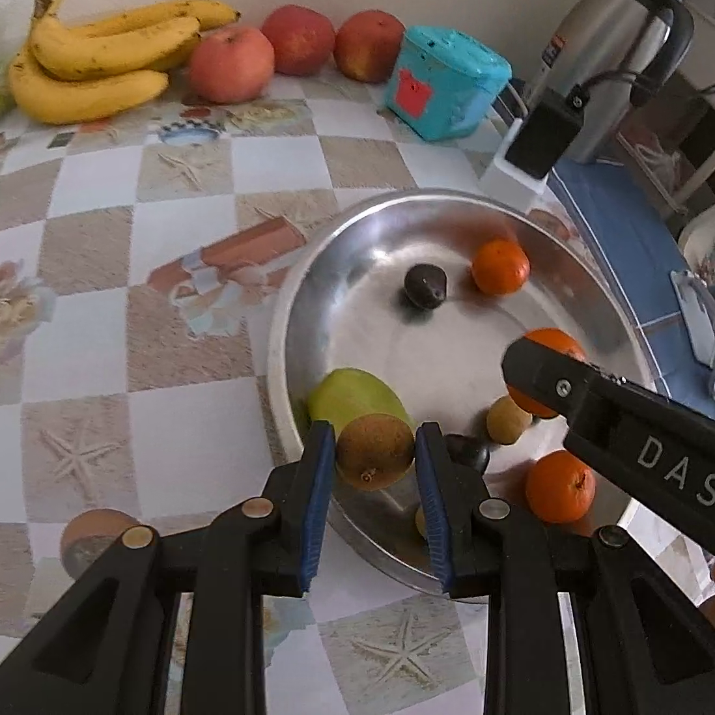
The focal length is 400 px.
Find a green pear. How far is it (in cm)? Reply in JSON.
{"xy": [356, 400], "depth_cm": 15.4}
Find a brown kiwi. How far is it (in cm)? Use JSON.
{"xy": [375, 449], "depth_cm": 11.7}
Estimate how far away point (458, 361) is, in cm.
22.3
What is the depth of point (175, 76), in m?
0.286
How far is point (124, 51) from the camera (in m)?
0.210
